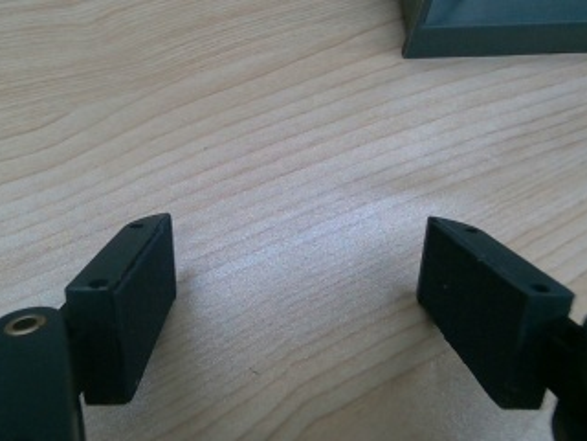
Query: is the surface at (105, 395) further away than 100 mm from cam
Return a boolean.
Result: False
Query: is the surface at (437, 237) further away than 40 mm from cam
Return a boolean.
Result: True
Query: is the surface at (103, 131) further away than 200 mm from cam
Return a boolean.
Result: False
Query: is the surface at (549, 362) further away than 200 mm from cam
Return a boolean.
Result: False
